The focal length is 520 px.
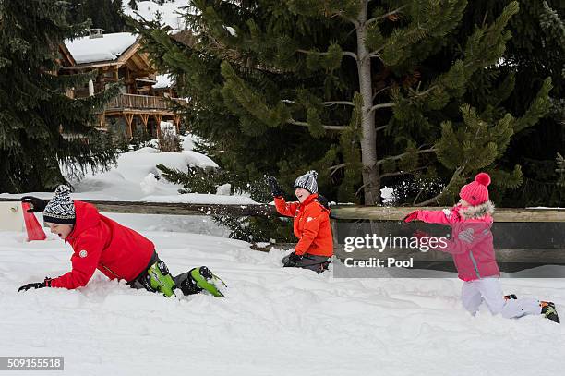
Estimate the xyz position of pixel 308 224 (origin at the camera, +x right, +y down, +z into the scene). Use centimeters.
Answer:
(29, 39, 569)

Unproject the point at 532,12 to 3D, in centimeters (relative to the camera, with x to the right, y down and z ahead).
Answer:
(342, -240, 717)

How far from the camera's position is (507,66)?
8062mm

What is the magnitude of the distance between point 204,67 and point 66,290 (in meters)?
3.88

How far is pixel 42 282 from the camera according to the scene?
4742 millimetres

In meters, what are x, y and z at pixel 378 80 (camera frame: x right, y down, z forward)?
(1.42, -1.58, 7.73)

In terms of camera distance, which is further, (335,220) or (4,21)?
(4,21)

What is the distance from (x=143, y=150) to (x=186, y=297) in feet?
69.5

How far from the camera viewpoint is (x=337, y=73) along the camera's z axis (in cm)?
771

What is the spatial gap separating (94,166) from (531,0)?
37.4 feet

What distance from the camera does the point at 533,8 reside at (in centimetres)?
716

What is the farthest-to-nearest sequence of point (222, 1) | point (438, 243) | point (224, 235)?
point (224, 235), point (222, 1), point (438, 243)

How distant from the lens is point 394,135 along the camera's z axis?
749 centimetres

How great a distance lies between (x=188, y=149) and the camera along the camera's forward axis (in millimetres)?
29141

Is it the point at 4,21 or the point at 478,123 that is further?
the point at 4,21

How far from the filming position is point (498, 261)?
23.7 feet

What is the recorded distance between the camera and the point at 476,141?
606 centimetres

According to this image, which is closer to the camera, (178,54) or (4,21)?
(178,54)

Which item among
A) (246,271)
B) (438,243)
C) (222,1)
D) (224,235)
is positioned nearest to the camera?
(246,271)

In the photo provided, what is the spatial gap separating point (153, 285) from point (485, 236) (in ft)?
9.50

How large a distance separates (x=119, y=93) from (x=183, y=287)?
393 inches

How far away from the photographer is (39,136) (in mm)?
12492

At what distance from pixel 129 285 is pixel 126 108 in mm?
30536
